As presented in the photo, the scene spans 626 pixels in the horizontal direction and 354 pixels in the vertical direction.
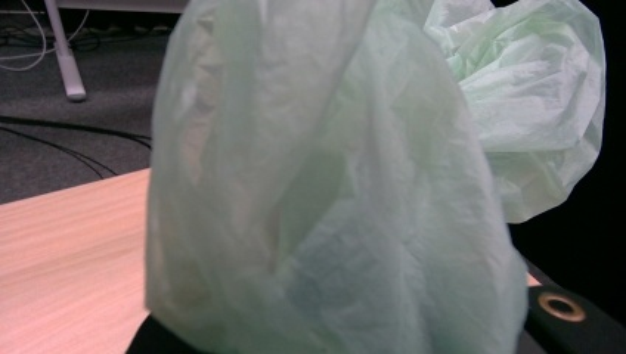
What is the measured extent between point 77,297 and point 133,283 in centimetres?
4.7

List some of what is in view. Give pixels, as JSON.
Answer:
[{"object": "bag", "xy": [332, 192]}]

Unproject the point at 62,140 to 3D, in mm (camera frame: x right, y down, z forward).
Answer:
(-960, -137, 1223)

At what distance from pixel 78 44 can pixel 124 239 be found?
1.882 meters

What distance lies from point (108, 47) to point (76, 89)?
0.500 meters

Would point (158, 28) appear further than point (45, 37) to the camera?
Yes

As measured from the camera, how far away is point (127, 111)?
1435 mm

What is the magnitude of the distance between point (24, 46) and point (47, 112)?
1.880 ft

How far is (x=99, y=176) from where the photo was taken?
1.157m

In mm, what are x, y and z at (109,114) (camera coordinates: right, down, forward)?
(-885, -272, 1395)

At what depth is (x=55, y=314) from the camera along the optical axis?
0.286 meters

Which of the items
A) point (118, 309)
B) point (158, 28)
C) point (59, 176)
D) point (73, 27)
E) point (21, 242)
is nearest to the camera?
point (118, 309)

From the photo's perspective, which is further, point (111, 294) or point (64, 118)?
point (64, 118)

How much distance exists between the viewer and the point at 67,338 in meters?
0.276

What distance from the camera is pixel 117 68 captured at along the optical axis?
164.8 centimetres

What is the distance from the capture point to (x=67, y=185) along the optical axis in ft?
3.603

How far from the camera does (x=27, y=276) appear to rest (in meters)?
0.303

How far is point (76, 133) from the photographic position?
4.161ft
